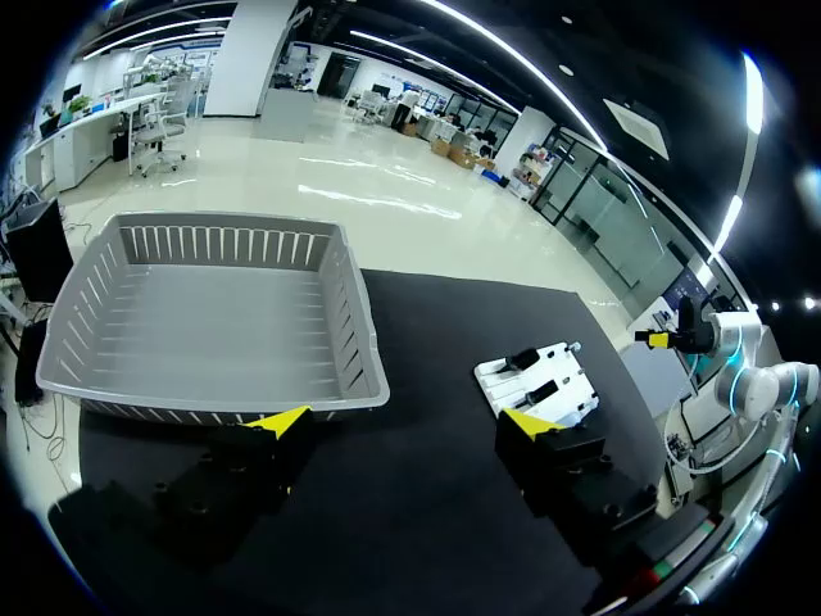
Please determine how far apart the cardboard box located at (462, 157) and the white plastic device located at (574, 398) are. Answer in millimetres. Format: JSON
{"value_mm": 6108}
